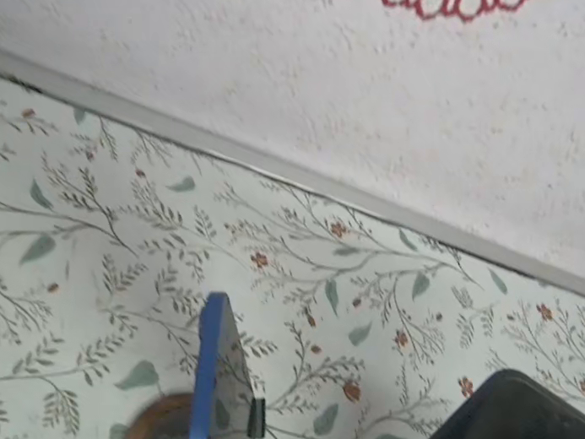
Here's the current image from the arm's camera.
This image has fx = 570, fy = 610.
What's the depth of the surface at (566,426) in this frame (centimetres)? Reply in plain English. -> I'd say 29.9 centimetres.
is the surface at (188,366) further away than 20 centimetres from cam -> Yep.
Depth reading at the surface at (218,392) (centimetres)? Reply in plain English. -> Roughly 22.6 centimetres.
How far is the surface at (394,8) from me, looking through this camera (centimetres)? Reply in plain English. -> I'd say 45.9 centimetres.
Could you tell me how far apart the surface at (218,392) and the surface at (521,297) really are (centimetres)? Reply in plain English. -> roughly 45.7 centimetres
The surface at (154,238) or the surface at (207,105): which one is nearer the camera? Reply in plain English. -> That would be the surface at (154,238).
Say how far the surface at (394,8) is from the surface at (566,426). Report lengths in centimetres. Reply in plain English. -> approx 30.8 centimetres
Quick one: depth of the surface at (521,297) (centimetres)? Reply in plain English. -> It's about 59.9 centimetres away.
